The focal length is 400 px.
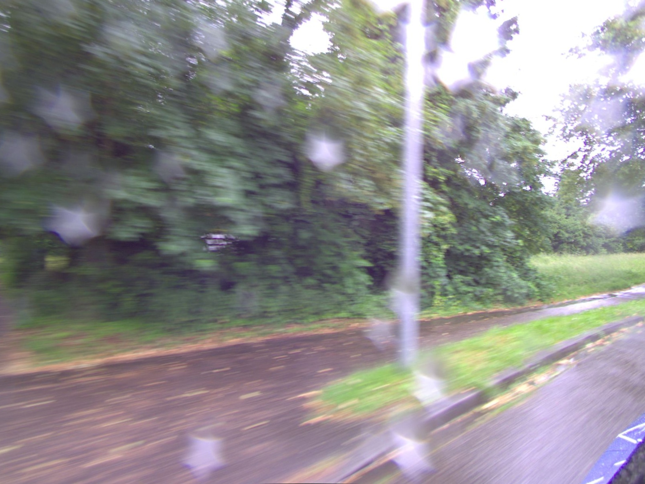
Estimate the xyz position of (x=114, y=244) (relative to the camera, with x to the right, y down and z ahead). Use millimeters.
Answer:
(-5926, 60, 11226)

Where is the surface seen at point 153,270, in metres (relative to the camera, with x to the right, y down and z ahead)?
(-3.57, 0.57, 8.35)

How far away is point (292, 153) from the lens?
29.6 feet

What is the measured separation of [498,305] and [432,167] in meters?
5.42

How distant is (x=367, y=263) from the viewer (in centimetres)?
1431

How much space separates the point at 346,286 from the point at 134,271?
4913mm

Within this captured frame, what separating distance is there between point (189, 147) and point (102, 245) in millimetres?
6105

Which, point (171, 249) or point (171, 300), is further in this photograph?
point (171, 300)

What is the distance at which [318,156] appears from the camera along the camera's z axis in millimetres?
8866

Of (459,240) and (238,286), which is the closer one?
(238,286)

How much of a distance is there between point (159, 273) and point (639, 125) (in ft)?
76.6

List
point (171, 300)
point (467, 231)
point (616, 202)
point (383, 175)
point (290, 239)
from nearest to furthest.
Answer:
point (171, 300) < point (383, 175) < point (290, 239) < point (467, 231) < point (616, 202)

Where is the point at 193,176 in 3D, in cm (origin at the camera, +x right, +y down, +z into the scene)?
(-201, -99, 619)

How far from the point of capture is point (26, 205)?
6.01 meters

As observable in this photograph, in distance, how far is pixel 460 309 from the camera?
1315 centimetres

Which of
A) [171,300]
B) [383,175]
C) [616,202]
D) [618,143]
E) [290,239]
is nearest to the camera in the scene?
[171,300]

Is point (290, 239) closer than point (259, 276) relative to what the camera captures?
No

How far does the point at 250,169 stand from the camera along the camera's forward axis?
7.09 metres

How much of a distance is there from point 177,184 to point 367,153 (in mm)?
3622

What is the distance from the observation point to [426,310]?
1214cm

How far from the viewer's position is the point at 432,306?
1275 centimetres

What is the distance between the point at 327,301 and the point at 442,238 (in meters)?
5.90

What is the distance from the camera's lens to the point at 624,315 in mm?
7792
